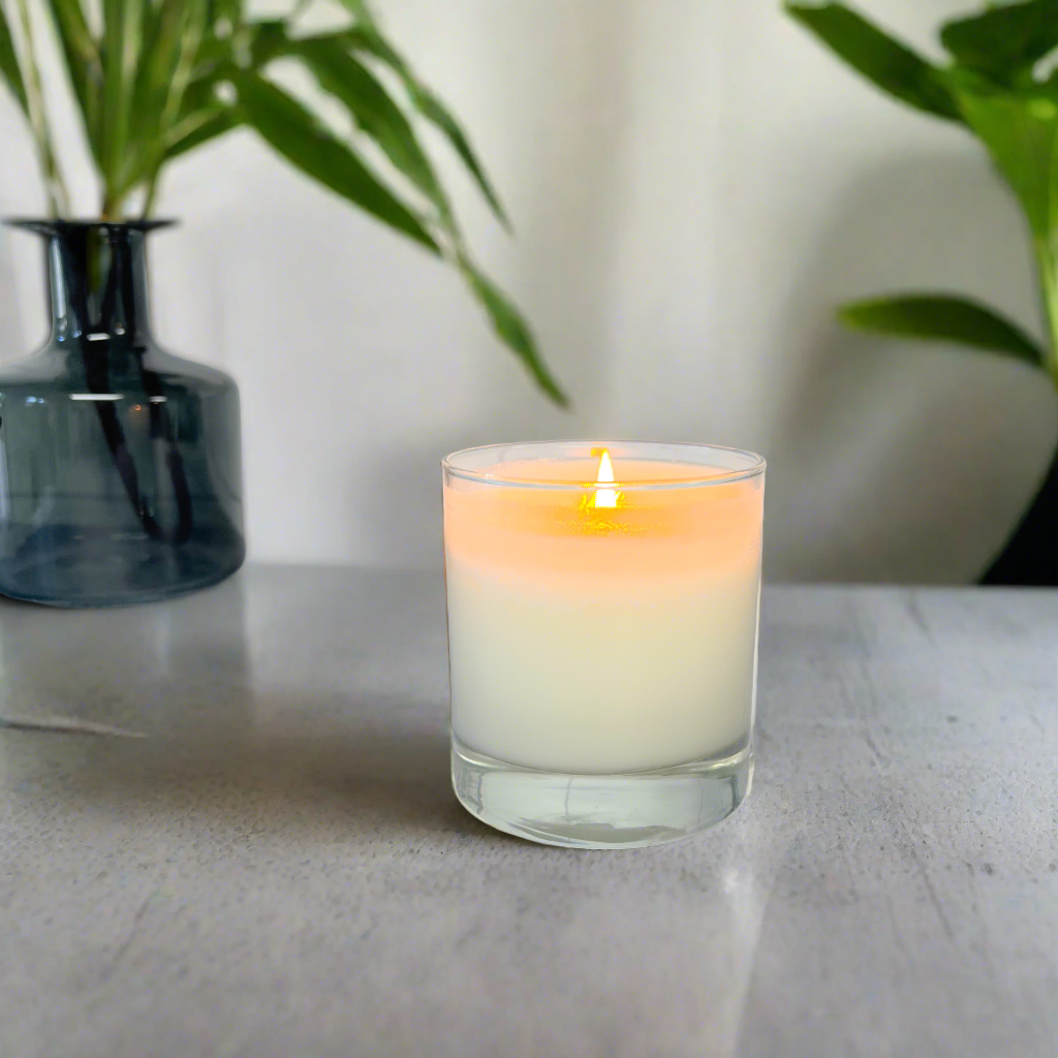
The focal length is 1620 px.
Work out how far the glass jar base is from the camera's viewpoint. 15.1 in.
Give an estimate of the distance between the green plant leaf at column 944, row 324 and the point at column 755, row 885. 15.3 in.
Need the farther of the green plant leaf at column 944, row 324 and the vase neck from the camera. The green plant leaf.
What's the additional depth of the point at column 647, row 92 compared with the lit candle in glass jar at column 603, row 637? 13.8 in.
